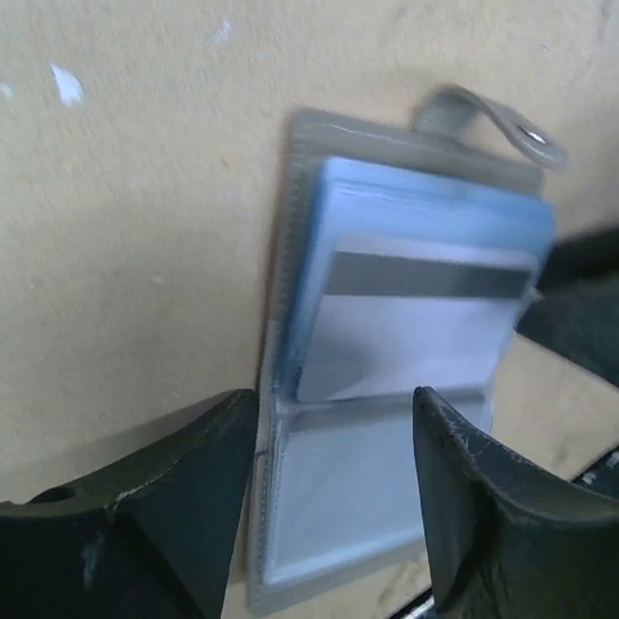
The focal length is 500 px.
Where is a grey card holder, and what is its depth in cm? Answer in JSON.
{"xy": [383, 200], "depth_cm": 13.8}
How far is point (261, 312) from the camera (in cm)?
14.6
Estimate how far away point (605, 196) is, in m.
0.223
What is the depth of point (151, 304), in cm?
12.7
